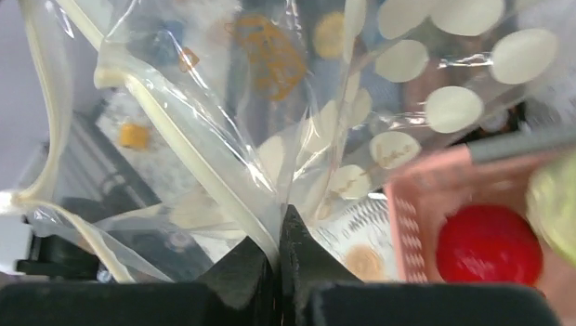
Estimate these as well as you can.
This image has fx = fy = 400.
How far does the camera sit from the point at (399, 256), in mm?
294
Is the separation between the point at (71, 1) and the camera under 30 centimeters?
yes
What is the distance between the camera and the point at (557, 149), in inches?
10.7
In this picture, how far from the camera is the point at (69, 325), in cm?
3.2
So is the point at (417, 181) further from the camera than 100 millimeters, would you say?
yes
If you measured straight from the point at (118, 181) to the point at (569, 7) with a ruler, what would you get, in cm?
55.5
